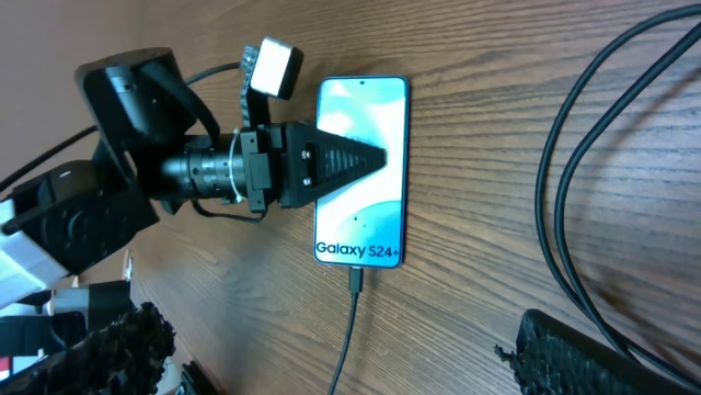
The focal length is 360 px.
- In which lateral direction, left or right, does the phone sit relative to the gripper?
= right
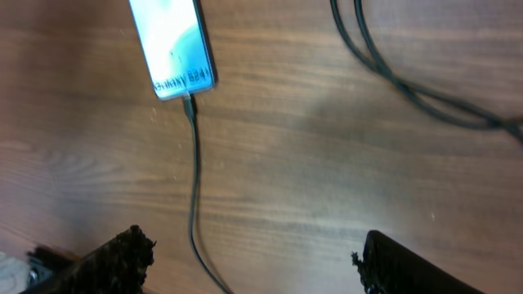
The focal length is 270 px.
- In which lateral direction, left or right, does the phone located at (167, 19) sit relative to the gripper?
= left
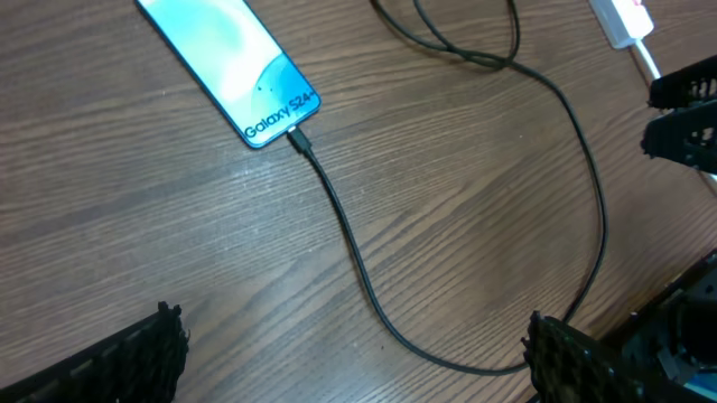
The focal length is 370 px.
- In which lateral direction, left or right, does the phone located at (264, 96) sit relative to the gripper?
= left
